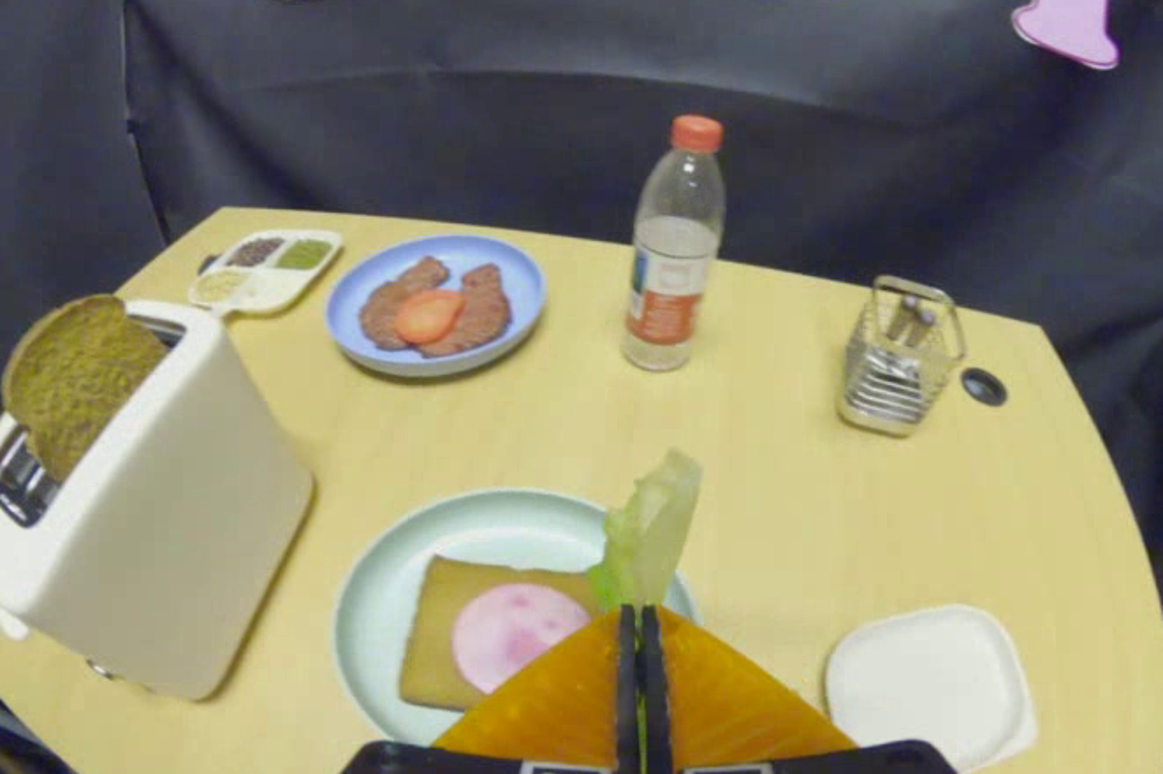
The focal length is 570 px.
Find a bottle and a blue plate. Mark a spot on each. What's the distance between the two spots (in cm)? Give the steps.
Bottle: at (674, 254), depth ~ 39.4 cm
Blue plate: at (426, 365), depth ~ 41.6 cm
Offset across the image ~ 21.0 cm
Depth offset = 41.6 - 39.4 = 2.2 cm
Distance = sqrt(offset across the image**2 + depth offset**2) = sqrt(21.0**2 + 2.2**2) = 21.1 cm
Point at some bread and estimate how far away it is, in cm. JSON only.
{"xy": [440, 614], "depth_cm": 25.8}
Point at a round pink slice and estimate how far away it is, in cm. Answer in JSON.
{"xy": [511, 632], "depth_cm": 25.5}
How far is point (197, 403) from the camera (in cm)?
21.0
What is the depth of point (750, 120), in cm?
61.9
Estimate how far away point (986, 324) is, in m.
0.599
